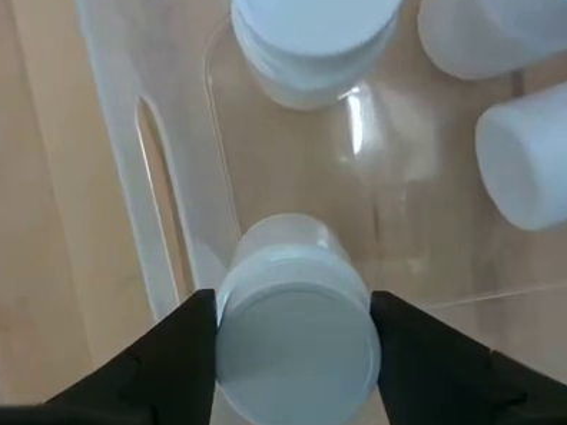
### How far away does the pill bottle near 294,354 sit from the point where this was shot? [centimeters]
9.6 cm

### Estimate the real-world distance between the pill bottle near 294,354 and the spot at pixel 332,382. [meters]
0.010 m

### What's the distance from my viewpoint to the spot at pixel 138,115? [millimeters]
170 mm

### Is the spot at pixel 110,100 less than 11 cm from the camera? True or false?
false

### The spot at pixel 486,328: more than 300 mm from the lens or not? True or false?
false

